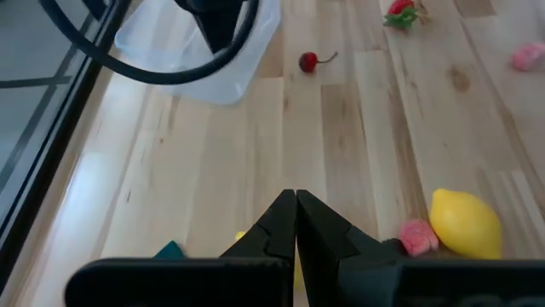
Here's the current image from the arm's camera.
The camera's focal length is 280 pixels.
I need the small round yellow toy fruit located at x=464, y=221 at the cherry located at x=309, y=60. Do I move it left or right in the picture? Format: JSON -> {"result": "left"}
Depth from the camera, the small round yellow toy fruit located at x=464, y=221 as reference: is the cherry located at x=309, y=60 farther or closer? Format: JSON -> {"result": "farther"}
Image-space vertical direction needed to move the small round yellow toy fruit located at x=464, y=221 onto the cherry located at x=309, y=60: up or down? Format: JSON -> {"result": "up"}
